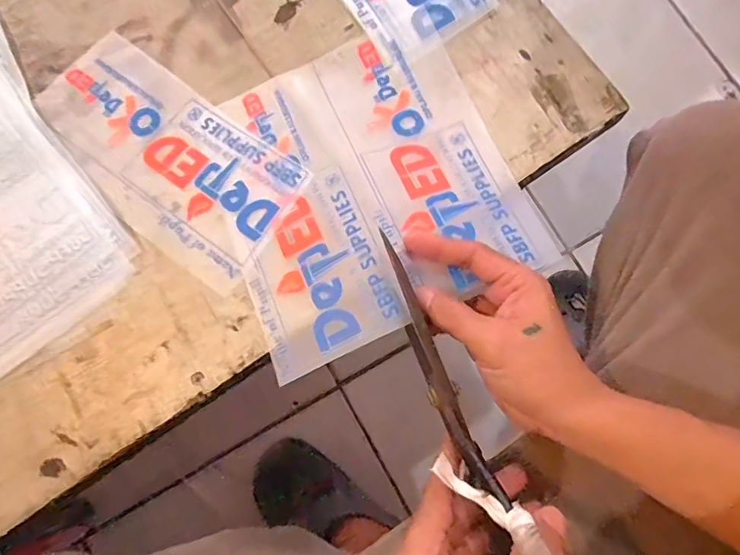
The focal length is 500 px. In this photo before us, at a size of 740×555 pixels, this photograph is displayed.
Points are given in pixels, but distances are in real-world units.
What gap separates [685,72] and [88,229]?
36.90 inches

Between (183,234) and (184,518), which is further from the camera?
(184,518)

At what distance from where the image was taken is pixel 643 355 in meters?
0.332

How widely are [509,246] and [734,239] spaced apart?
5.93 inches

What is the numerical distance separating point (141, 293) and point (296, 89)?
19.9cm

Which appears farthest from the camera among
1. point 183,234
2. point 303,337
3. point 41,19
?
point 41,19

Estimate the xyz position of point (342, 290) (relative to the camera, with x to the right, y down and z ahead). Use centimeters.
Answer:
(-1.9, 0.9, 34.8)

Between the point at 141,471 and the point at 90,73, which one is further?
the point at 141,471

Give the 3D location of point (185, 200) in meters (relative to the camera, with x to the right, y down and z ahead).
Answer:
(-0.143, -0.060, 0.398)

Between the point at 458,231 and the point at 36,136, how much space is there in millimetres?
340

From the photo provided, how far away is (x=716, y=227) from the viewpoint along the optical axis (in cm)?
33.3

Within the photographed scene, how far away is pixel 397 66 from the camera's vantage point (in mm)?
402

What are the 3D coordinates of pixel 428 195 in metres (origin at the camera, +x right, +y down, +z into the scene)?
(0.043, -0.059, 0.365)

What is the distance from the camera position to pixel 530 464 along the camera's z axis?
1.135 feet

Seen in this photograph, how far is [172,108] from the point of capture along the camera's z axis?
1.372 ft

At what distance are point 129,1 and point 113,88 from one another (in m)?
0.084

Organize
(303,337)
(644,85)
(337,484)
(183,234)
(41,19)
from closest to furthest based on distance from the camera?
1. (303,337)
2. (183,234)
3. (41,19)
4. (337,484)
5. (644,85)

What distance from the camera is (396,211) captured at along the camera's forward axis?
35.9 cm

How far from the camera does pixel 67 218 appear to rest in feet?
1.278

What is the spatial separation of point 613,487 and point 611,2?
867 mm

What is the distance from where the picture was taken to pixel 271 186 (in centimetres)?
38.7

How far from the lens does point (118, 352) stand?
0.370 metres

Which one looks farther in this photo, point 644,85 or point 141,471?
point 644,85
